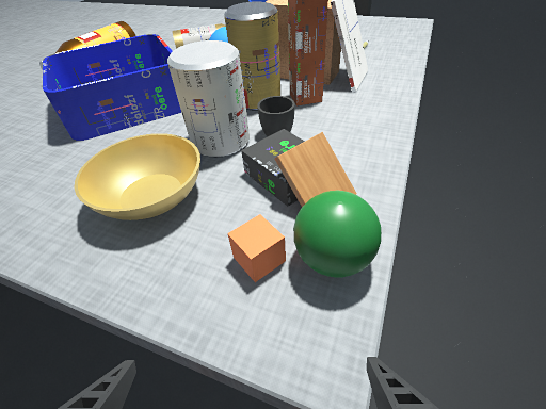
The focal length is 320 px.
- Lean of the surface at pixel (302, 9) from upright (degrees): 0°
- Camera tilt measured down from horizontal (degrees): 45°
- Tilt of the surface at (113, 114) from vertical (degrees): 0°
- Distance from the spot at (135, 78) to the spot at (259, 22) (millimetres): 171 mm
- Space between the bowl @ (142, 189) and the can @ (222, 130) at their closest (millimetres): 19 mm
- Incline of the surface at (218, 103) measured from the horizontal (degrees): 90°
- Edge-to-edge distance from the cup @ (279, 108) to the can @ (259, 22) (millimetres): 39 mm
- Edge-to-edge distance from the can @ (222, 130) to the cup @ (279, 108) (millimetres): 14 mm
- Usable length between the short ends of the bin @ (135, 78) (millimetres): 159 mm
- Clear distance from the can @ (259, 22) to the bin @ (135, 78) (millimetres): 71 mm
